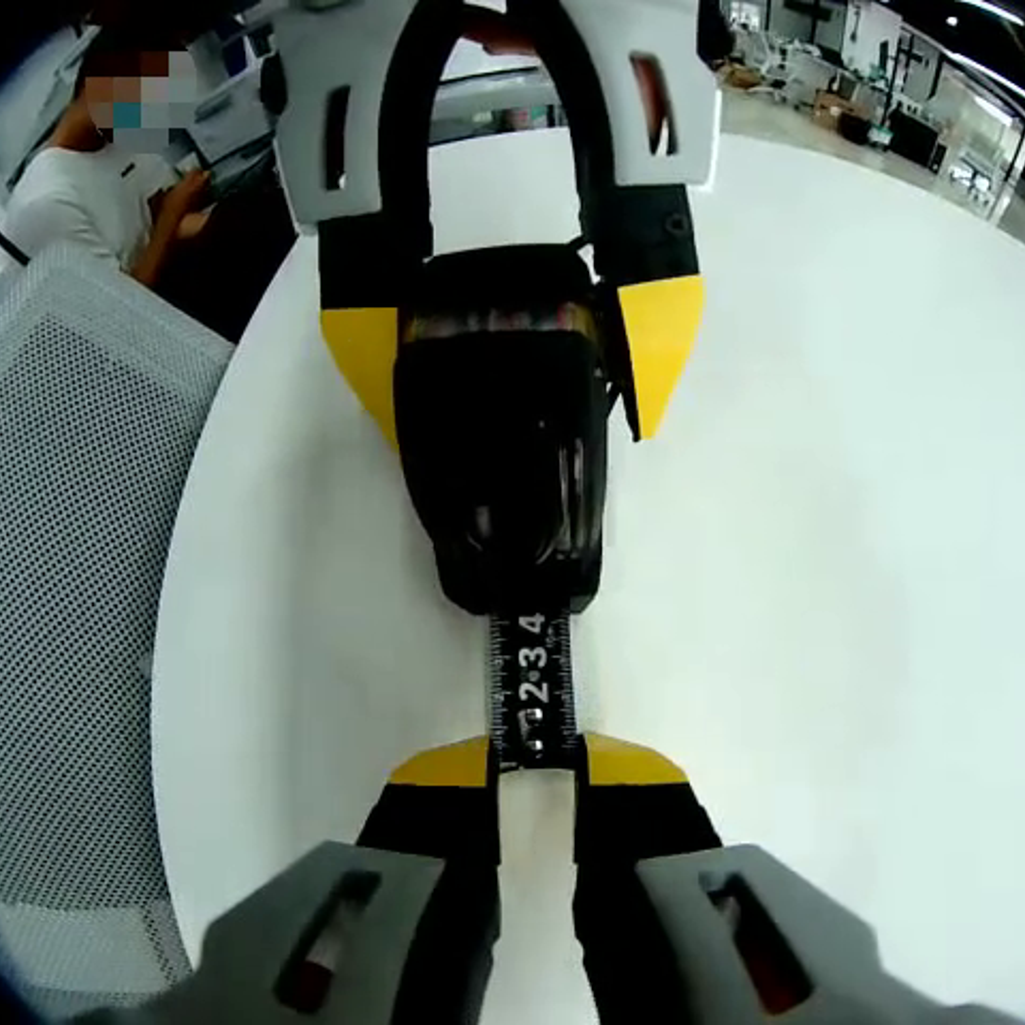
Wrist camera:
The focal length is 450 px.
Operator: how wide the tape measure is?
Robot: About 0.023 m
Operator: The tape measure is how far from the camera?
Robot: About 0.115 m
